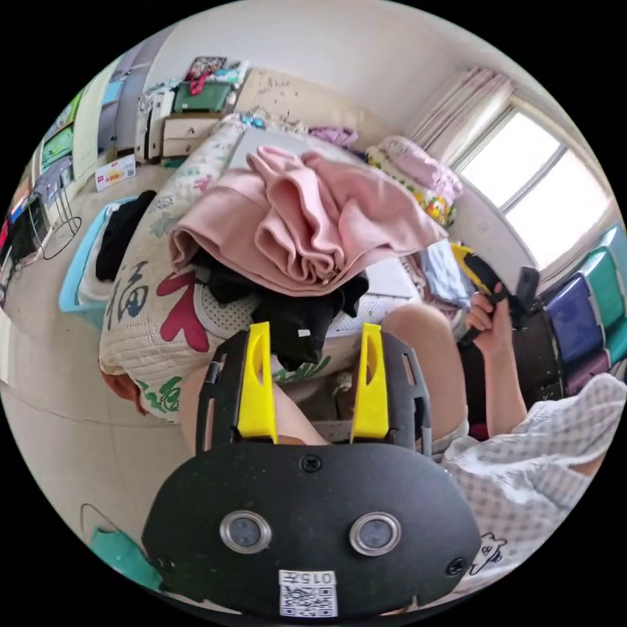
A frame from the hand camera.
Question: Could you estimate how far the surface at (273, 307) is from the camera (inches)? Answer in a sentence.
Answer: From the lens, the surface at (273, 307) is about 8.0in away.

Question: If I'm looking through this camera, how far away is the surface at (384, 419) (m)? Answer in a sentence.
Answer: The depth of the surface at (384, 419) is 0.061m.

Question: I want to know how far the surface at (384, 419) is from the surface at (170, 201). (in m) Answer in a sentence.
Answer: The surface at (170, 201) lies at a distance from the surface at (384, 419) of about 0.453m.

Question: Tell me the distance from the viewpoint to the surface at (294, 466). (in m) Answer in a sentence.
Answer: The surface at (294, 466) has a depth from the camera of 0.043m.

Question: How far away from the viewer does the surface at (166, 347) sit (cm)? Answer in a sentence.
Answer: The camera is separated from the surface at (166, 347) by 16.2cm.

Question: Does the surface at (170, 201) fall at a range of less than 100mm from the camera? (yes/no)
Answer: No

